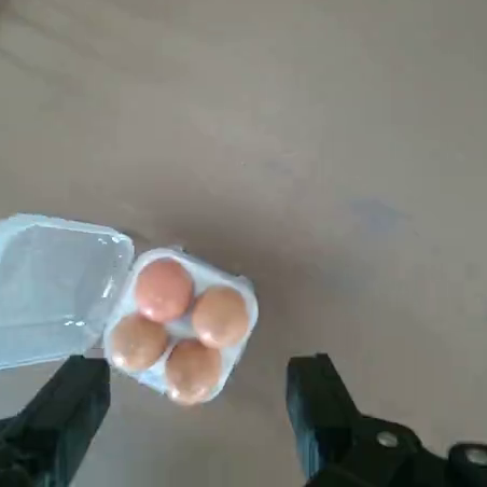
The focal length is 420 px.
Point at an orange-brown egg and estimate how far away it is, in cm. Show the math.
Pixel: (194, 363)
Edge pixels: (177, 402), (204, 347)
Size in pixels = √((204 - 177)² + (402 - 347)²) = 61 px
Actual size ≈ 4.3 cm
Distance from the camera = focal length × actual size / size in pixels = 420 × 4.3 / 61 = 29.6 cm
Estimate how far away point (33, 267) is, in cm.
27.5
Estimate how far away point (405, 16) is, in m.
0.309
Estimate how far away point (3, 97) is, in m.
0.339
